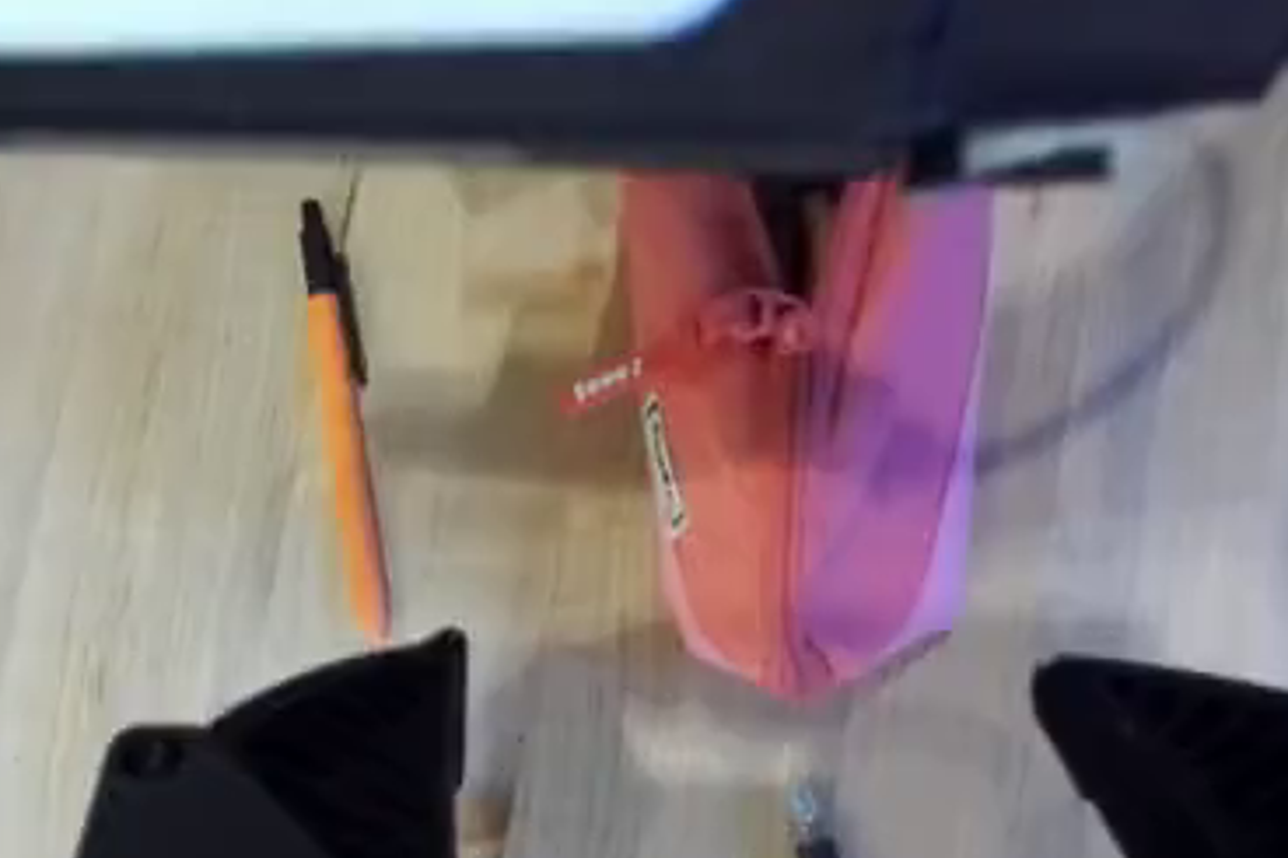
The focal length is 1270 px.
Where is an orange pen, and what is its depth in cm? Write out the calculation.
Position in the image: (330, 344)
Opposite edges: (317, 203), (366, 631)
Size in the image = √((366 − 317)² + (631 − 203)²) = 431 px
Actual size ≈ 14.2 cm
Distance = focal length × actual size / size in the image = 1270 × 14.2 / 431 = 41.8 cm
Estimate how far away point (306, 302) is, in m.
0.42
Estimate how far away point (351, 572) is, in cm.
40.2
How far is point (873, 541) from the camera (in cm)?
30.5
